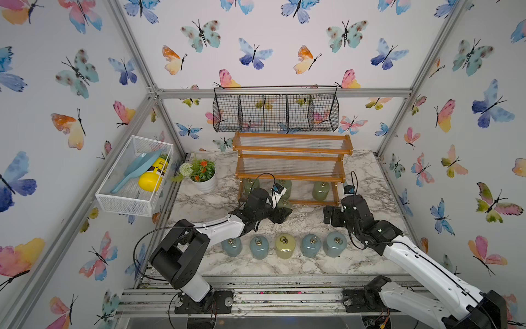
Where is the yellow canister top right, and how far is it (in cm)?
(285, 244), 80.5 cm
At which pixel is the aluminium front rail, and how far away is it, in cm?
(285, 295), 77.8 cm
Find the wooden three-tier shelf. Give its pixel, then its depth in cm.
(309, 169), 116.5 cm
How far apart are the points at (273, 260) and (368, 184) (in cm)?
63.7
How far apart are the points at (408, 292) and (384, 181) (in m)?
0.641
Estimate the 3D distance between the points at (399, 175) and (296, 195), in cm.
56.0
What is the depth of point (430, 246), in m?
0.894
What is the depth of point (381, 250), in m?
0.540
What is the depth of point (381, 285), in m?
0.654
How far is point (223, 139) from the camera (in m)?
1.196
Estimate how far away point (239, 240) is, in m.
0.833
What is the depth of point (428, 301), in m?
0.526
